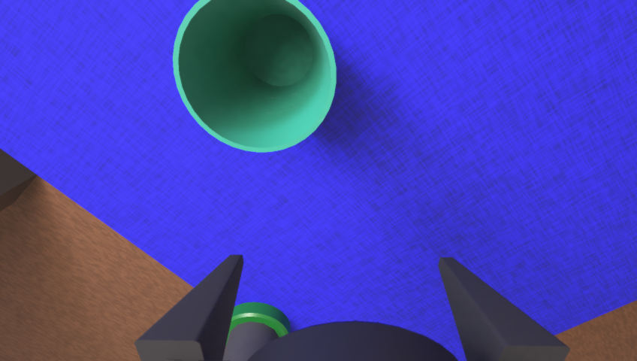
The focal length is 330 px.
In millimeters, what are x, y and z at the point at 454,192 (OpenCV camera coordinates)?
(142, 13, 348)

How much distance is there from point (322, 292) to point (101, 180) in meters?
0.281

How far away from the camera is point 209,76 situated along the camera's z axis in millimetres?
221

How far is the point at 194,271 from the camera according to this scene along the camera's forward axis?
0.406 m

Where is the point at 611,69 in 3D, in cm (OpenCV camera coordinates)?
(25.3, -9.6, 28.8)

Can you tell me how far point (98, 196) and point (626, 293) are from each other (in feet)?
2.067

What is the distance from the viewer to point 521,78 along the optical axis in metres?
0.293

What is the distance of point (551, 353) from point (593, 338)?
7.147ft

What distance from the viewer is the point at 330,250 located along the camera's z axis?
388mm

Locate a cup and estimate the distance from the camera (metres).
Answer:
[255, 71], 0.291 metres

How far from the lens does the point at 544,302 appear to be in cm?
42.0

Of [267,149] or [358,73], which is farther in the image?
[358,73]

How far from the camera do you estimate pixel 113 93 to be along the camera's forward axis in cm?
30.6

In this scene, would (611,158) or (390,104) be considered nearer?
(390,104)

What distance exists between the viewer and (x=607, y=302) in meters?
0.418

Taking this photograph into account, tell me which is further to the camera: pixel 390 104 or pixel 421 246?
pixel 421 246

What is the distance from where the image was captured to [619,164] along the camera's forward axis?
0.329 m

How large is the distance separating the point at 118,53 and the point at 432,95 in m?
0.279
